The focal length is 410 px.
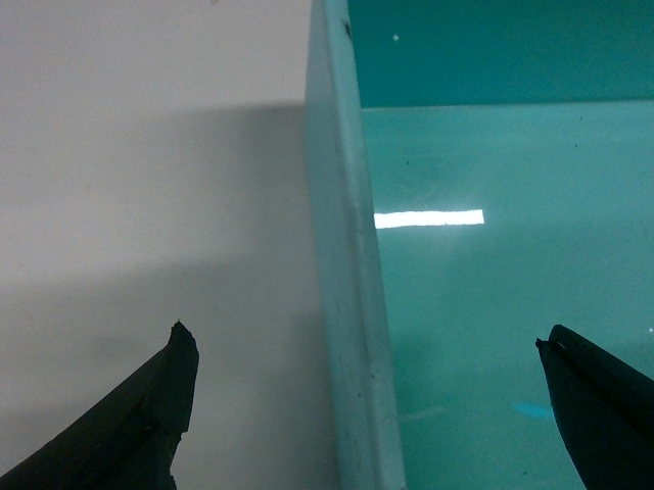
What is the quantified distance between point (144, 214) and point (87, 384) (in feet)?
0.20

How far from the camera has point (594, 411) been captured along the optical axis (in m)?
0.08

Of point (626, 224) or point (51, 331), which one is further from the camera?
point (626, 224)

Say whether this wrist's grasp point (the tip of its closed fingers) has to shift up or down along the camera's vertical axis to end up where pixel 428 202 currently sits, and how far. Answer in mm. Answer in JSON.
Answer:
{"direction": "up", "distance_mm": 45}

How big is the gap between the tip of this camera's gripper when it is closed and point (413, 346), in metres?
0.07

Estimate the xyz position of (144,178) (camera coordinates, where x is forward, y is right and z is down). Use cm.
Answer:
(15.9, -7.4, -3.0)

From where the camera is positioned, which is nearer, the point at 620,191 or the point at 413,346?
the point at 413,346

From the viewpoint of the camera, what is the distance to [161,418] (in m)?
0.08

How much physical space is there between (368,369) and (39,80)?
6.86 inches

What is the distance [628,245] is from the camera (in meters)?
0.19

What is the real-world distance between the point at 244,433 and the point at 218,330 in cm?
3.7

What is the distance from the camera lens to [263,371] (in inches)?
5.89

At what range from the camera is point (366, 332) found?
0.230 ft

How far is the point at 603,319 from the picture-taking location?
0.589 ft

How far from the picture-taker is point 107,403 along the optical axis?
7.4 cm

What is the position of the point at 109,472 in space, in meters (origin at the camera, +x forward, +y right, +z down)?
(0.066, -0.036, 0.034)

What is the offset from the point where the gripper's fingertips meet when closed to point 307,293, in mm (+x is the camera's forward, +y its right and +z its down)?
(58, -20, -8)

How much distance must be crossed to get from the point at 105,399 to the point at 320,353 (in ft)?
0.29

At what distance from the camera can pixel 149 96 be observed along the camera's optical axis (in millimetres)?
166

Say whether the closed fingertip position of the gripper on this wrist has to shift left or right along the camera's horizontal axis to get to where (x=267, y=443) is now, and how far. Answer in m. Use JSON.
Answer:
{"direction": "left", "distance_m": 0.033}

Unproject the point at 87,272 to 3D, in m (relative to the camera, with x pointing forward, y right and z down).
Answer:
(0.148, -0.089, 0.006)

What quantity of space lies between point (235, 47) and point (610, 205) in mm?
182

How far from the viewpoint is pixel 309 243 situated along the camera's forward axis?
0.16 m

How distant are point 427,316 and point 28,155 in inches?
6.40
